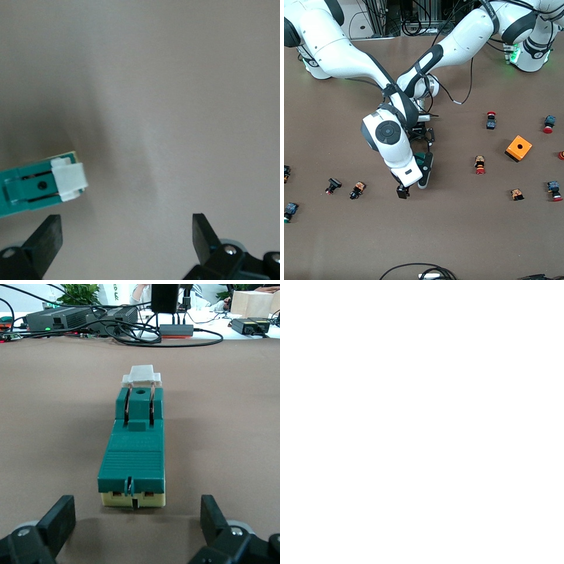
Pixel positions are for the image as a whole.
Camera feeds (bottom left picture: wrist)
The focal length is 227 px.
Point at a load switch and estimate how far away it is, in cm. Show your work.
Position in the image: (134, 452)
Edges: (109, 436), (164, 436)
Size in the image = 164 - 109 = 55 px
Real size: about 4.3 cm
Depth = focal length * real size / size in the image = 227 * 4.3 / 55 = 17.7 cm
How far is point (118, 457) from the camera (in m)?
0.159
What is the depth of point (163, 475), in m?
0.145
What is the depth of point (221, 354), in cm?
46.7
